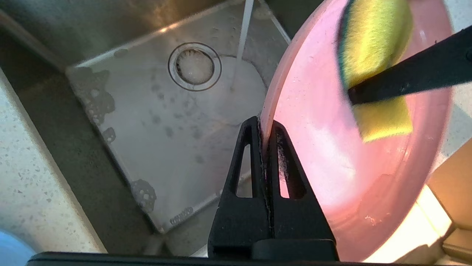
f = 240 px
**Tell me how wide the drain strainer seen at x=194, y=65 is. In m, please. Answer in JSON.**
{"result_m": 0.117}

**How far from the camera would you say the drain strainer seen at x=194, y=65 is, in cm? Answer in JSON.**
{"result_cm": 53.6}

